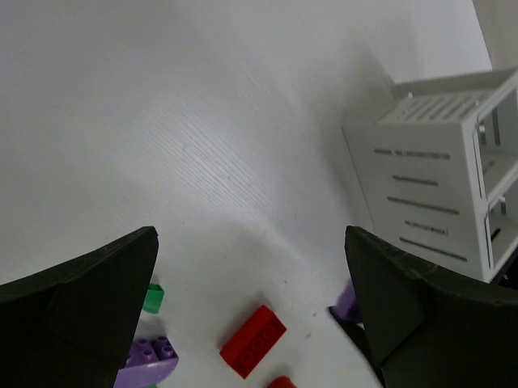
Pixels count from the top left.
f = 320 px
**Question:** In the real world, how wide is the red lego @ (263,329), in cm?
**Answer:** Approximately 3.6 cm

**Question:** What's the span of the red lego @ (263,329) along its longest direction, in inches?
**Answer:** Approximately 2.4 in

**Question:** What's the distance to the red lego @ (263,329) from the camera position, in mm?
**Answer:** Approximately 310 mm

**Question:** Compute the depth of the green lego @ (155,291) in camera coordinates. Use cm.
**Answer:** Approximately 25.0 cm

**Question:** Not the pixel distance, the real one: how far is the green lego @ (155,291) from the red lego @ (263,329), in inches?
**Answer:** Approximately 4.7 in

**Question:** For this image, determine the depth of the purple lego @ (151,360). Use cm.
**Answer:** Approximately 24.2 cm

